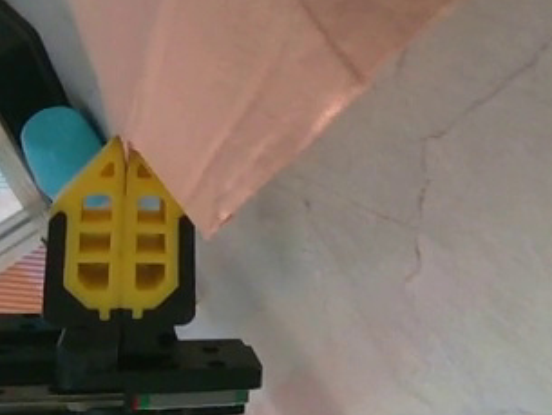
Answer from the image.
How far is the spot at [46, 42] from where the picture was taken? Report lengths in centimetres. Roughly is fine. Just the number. 42
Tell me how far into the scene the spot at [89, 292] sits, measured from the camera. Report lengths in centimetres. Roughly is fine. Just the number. 25
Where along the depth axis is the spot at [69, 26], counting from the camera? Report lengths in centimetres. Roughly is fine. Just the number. 35
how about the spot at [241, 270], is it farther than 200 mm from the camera Yes.
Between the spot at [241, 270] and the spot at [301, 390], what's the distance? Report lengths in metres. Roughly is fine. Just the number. 0.09
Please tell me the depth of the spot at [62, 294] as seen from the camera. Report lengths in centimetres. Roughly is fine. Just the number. 25
